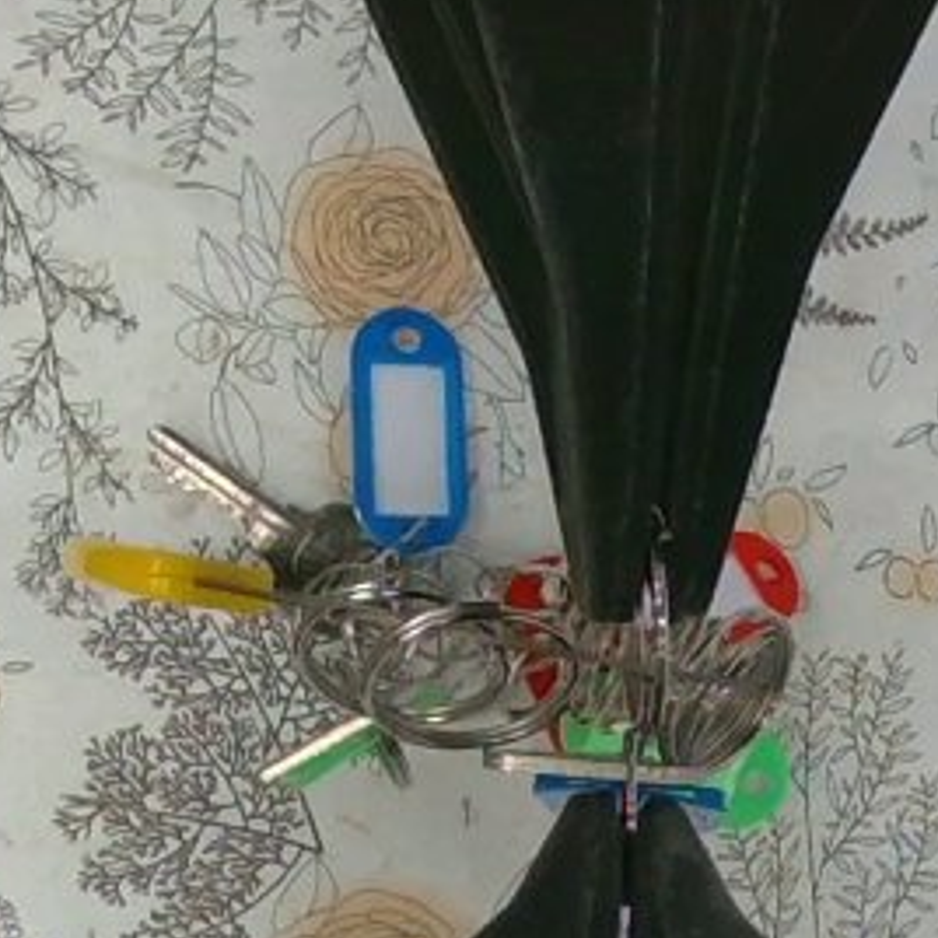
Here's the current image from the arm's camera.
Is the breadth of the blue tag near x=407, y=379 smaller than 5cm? yes
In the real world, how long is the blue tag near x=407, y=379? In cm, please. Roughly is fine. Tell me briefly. Maybe 5cm.
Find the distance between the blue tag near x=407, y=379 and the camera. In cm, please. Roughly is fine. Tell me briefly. 27cm.
